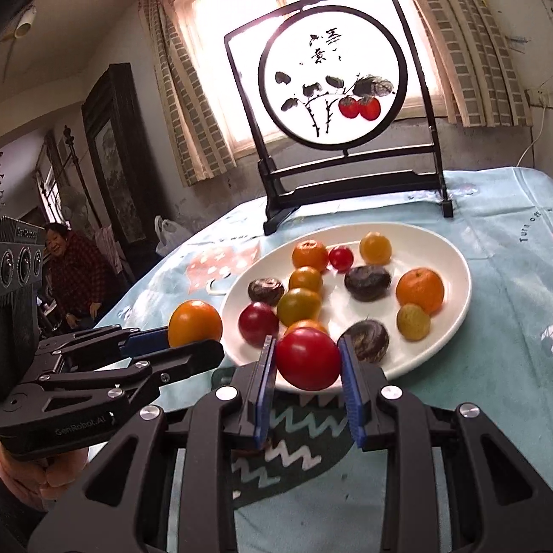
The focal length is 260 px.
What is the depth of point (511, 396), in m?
0.129
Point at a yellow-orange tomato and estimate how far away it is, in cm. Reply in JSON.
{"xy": [196, 321], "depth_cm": 14.2}
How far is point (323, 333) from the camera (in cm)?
11.5
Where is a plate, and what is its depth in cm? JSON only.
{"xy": [415, 246], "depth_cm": 29.6}
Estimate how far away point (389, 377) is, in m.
0.149
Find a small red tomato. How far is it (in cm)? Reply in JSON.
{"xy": [257, 323], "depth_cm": 23.0}
